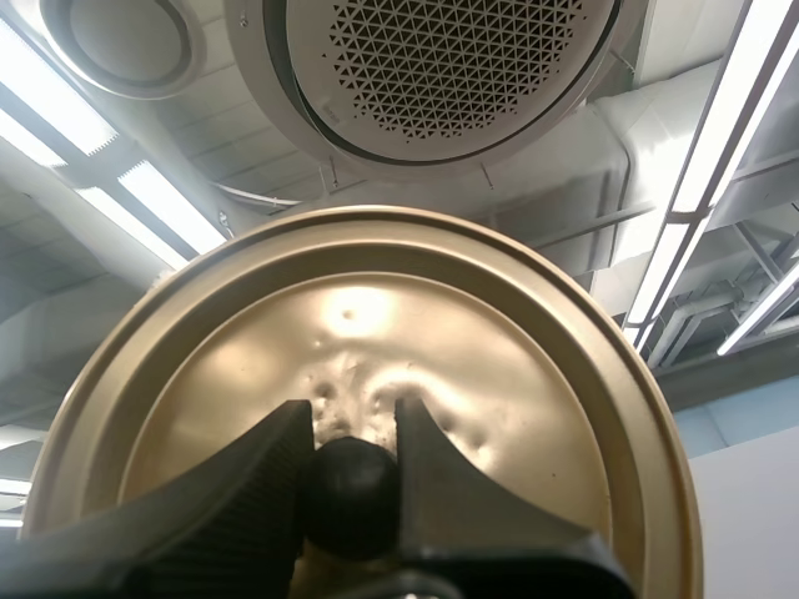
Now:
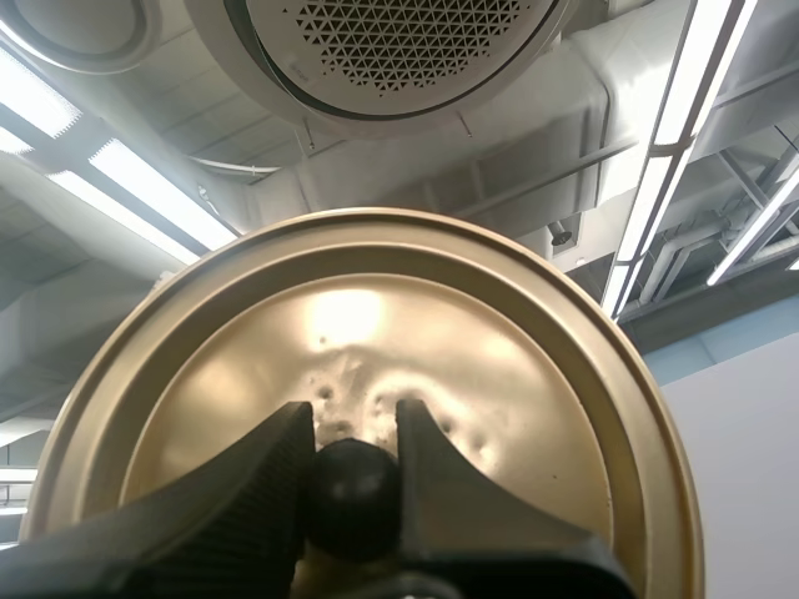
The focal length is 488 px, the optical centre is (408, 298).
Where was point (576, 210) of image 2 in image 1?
[589, 268]
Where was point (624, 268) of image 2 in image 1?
[635, 331]
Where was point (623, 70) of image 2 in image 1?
[645, 137]
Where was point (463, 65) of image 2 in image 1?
[490, 120]
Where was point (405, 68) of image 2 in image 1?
[433, 118]
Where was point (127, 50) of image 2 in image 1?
[170, 79]
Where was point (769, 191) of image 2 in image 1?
[784, 266]
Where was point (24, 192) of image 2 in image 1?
[51, 204]
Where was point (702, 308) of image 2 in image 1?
[710, 378]
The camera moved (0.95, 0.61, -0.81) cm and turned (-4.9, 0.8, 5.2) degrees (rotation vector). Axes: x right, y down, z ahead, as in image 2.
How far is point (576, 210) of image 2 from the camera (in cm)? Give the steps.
In image 1: (589, 268)
Lens distortion: small
With the camera's turn undone = (589, 268) rotated by (4.9, -0.8, -5.2) degrees = (578, 210)
Parallax in x = 578 - 576 = 2 px, too small to triangulate
Estimated depth: about 250.6 cm
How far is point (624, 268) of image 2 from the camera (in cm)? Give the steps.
In image 1: (635, 331)
Lens distortion: small
With the camera's turn undone = (635, 331) rotated by (4.9, -0.8, -5.2) degrees = (627, 269)
Parallax in x = 627 - 624 = 3 px, too small to triangulate
Estimated depth: about 314.4 cm
